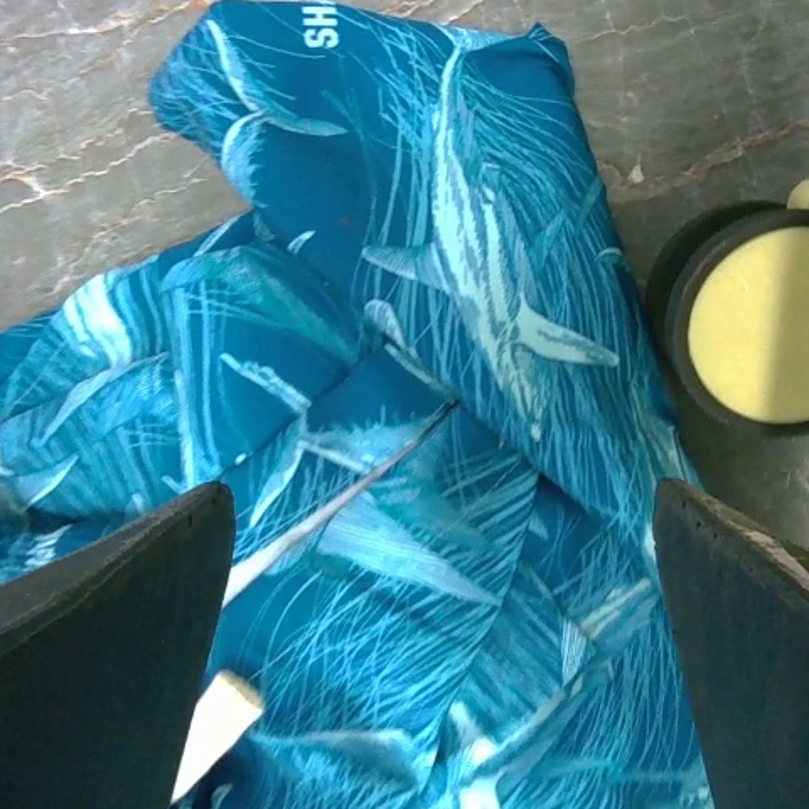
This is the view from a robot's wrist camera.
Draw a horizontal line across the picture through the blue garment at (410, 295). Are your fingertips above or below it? The fingertips appear below the blue garment at (410, 295) in the picture.
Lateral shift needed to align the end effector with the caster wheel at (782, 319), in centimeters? From here, 7.9 centimeters right.
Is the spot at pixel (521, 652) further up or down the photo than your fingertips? In the photo, the spot at pixel (521, 652) appears further down.
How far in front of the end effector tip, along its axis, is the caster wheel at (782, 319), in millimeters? Still 41 millimeters.
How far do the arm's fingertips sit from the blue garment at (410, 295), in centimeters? Roughly 5.5 centimeters.
